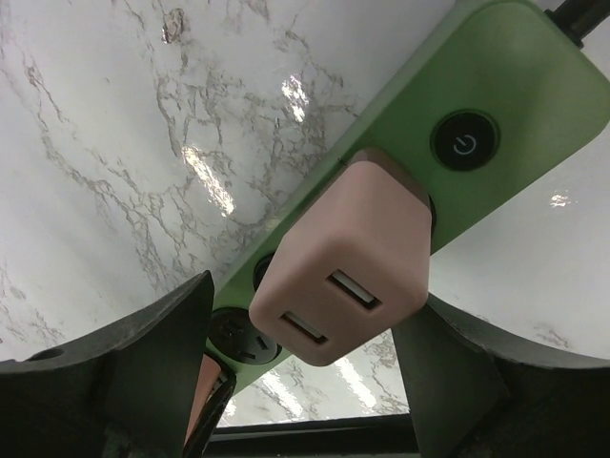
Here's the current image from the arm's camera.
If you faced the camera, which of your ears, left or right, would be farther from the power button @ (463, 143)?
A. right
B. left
A
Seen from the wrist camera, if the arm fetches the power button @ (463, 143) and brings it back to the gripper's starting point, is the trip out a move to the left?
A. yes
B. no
B
